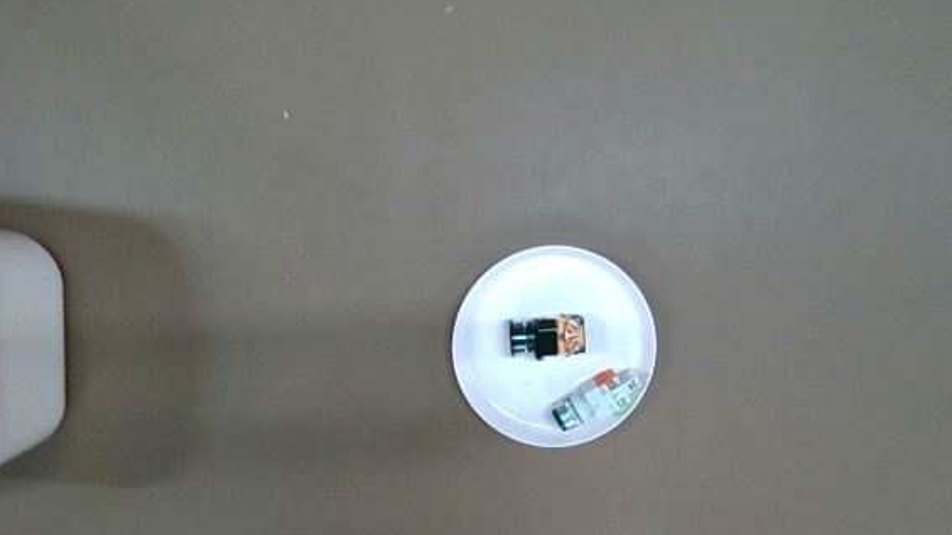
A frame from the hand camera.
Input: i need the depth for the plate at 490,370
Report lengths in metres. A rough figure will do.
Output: 0.60 m
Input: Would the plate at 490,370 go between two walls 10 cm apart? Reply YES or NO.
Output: NO
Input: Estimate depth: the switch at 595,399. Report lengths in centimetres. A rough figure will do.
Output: 59 cm
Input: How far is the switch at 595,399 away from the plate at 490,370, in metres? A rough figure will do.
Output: 0.10 m
